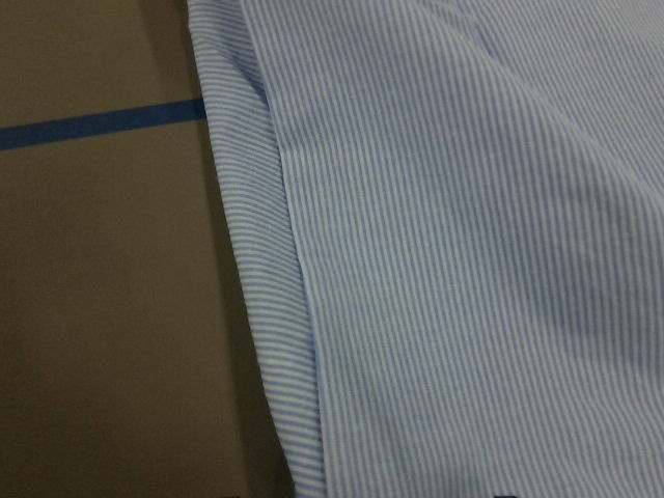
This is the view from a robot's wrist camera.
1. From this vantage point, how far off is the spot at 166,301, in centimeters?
Around 17.8 cm.
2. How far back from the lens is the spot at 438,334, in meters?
The spot at 438,334 sits about 0.170 m away.
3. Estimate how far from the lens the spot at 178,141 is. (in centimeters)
Somewhere near 19.3 cm.
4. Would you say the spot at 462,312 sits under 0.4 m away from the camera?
Yes
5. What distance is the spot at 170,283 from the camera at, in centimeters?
Around 17.9 cm.
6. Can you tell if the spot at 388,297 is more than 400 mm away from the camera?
No
